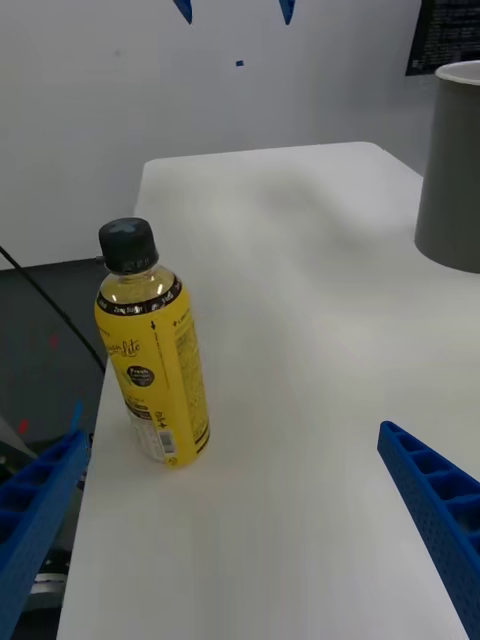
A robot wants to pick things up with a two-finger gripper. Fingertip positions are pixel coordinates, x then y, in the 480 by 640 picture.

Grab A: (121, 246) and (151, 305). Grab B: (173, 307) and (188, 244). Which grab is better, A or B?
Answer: A

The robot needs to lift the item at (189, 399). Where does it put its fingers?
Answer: [[77, 297], [194, 264]]

